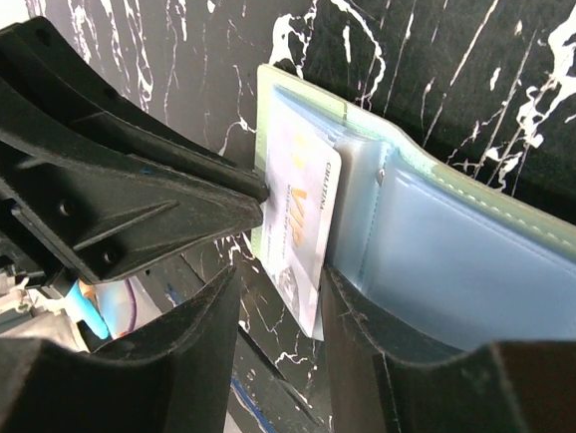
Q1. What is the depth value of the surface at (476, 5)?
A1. 10.0cm

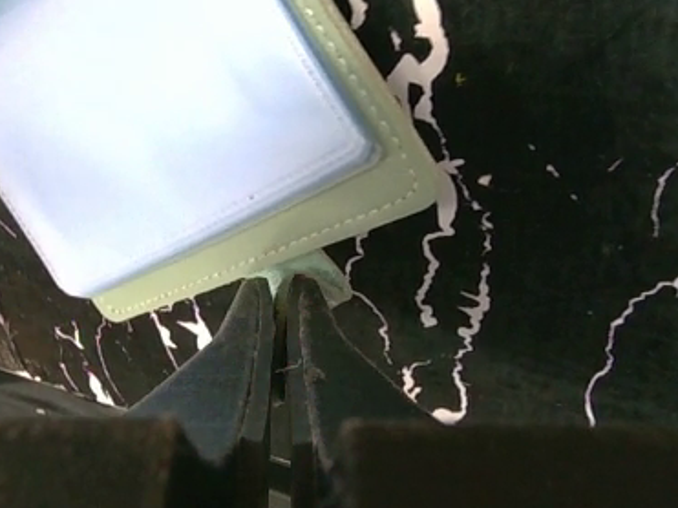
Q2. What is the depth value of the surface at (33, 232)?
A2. 16.1cm

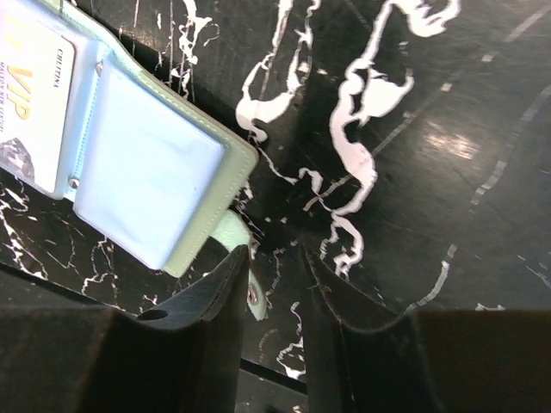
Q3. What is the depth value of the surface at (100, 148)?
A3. 15.6cm

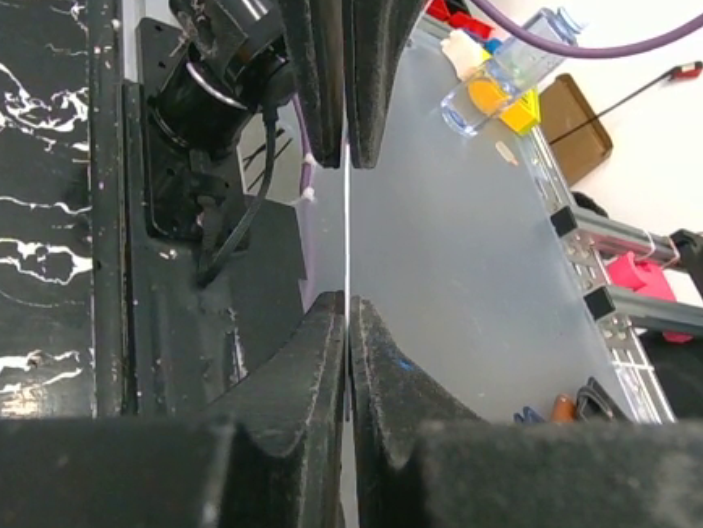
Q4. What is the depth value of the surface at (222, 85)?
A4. 39.2cm

